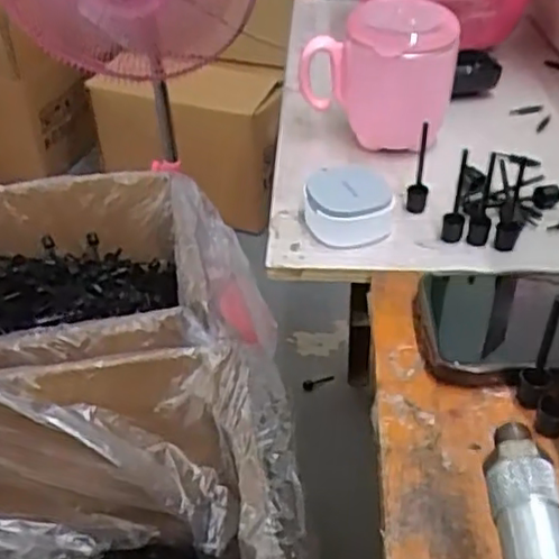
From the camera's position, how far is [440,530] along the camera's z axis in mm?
296

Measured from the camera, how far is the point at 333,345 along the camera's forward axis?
4.536 feet

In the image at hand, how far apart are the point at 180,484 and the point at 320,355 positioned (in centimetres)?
62.7

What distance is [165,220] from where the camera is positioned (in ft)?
3.473

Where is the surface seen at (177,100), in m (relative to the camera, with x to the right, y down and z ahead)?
(-0.206, -0.365, 1.496)

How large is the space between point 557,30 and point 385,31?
0.279 metres

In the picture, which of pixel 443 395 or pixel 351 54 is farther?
pixel 351 54

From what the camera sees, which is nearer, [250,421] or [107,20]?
[250,421]

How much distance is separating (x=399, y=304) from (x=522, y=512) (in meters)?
0.199

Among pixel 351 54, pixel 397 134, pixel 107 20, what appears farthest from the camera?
pixel 107 20

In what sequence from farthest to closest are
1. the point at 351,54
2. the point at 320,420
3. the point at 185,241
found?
the point at 320,420 > the point at 185,241 > the point at 351,54

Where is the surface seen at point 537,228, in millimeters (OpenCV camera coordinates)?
(170, -34, 462)

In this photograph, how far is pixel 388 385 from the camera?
14.17 inches

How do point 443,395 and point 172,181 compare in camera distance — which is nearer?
point 443,395

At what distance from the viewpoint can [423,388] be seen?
1.171 feet

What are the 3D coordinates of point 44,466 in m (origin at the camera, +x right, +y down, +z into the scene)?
(-0.255, 0.204, 0.795)

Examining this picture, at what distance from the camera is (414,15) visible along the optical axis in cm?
49.1

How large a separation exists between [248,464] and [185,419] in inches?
5.88

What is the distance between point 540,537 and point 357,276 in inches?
9.55

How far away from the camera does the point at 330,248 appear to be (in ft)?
1.506

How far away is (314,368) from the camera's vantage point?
1.335 meters

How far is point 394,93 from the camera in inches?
20.72

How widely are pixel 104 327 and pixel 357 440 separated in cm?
57.5
